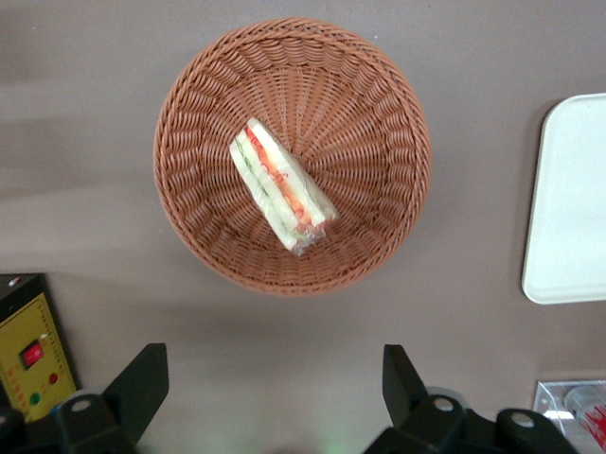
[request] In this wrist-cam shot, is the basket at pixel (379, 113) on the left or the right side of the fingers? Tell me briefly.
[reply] For the basket, it's right.
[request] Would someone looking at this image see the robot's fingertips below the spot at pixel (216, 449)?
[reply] No.
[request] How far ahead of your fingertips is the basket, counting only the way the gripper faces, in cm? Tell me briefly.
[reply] Estimated 26.4 centimetres.
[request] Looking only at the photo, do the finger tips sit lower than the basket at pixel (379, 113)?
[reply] Yes.
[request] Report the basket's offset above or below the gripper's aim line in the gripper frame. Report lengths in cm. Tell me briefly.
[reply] Nudge it 14.1 centimetres up.
